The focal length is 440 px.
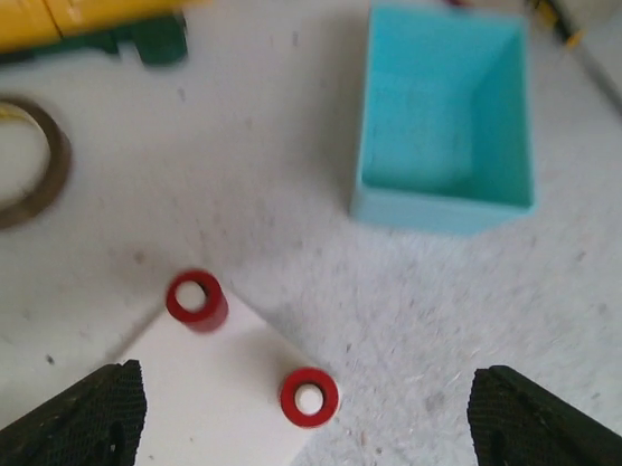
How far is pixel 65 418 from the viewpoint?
67 mm

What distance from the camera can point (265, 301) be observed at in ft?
0.976

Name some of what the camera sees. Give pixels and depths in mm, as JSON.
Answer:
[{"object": "large spring", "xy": [309, 397], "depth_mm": 213}, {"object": "teal bin", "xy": [444, 121], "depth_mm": 351}, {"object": "white plate", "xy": [201, 422], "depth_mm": 271}]

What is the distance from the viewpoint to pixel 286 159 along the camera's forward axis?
33.2cm

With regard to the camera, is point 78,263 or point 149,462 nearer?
point 149,462

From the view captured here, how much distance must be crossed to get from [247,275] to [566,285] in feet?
0.759

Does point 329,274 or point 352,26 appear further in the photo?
point 352,26

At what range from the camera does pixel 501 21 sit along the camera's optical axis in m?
0.295

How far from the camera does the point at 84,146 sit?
0.323m

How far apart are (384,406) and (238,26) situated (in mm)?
319

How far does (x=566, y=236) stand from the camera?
329 mm

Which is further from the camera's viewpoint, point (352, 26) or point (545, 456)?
point (352, 26)

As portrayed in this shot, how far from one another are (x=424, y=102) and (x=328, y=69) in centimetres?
8.3

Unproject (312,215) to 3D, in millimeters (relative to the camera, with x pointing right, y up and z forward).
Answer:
(1, 13, 320)

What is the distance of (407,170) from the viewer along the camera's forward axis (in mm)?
337

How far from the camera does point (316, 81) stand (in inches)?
14.01

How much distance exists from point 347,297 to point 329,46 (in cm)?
21.2

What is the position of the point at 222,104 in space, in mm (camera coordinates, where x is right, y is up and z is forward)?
(-70, 101, 343)
